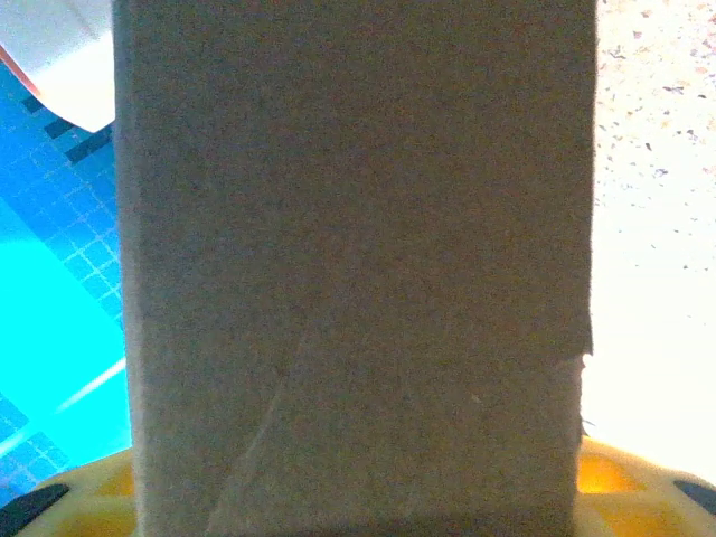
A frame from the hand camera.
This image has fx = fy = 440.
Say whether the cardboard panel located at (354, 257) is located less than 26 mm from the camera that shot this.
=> No
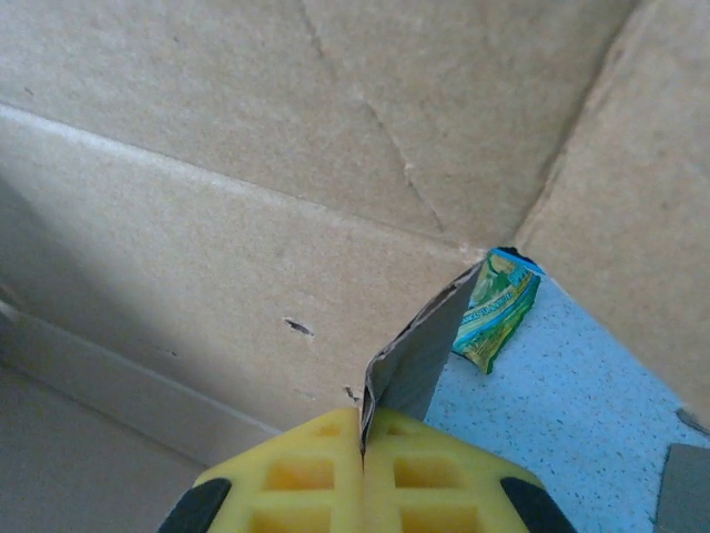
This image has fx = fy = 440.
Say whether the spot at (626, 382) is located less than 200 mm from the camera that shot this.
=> No
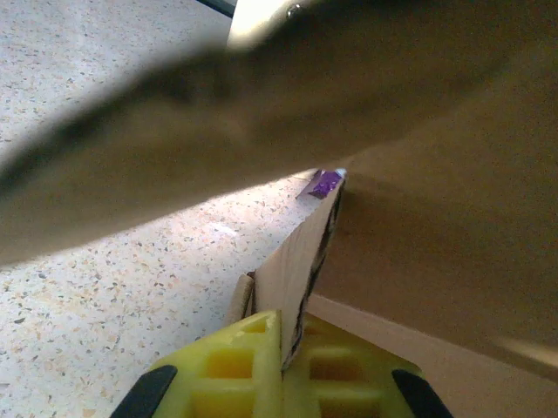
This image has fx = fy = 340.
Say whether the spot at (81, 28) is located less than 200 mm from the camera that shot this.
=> No
